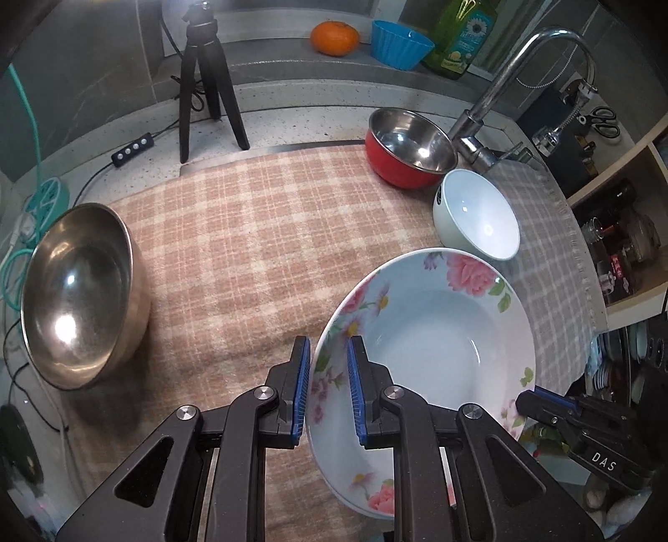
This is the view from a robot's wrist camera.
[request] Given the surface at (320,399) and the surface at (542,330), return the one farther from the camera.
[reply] Given the surface at (320,399) and the surface at (542,330), the farther one from the lens is the surface at (542,330).
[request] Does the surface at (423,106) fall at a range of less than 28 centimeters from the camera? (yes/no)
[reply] no
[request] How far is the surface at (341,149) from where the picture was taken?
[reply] The surface at (341,149) is at a depth of 28.5 centimeters.
